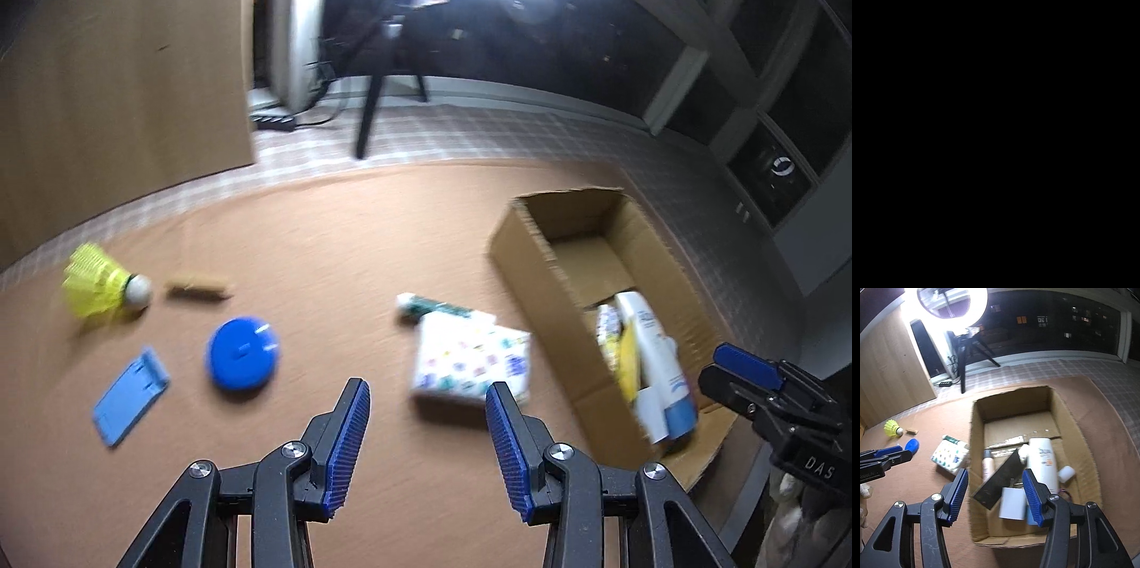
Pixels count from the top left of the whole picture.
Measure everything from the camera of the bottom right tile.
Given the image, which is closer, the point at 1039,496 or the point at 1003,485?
the point at 1039,496

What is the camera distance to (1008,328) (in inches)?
16.53

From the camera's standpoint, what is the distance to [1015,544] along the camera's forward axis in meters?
0.111

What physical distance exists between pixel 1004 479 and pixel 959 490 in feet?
0.373

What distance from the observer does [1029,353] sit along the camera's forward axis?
0.493 metres

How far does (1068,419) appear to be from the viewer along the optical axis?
0.689ft

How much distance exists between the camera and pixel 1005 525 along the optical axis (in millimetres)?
167

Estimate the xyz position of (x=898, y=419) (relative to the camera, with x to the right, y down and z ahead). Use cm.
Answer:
(-42.2, -4.2, 43.7)

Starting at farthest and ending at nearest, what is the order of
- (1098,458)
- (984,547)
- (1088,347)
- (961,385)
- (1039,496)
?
(1088,347), (961,385), (1098,458), (984,547), (1039,496)

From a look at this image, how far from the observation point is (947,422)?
0.345m

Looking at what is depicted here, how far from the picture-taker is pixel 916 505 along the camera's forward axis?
6.4 centimetres

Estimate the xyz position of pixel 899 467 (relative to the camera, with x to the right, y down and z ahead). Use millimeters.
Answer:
(-285, 108, 284)

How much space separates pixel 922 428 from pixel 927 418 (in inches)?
1.58

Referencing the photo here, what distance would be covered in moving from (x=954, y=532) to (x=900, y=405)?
53.0 cm

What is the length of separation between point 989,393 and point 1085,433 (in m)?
0.281

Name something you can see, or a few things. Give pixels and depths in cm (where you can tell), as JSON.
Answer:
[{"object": "yellow shuttlecock", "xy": [892, 428], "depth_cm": 35.0}, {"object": "white patterned pouch", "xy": [949, 457], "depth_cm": 23.9}, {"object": "bright ring light", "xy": [950, 301]}]

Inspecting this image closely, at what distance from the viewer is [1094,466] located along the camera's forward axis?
14.1 cm

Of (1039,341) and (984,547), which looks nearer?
(984,547)
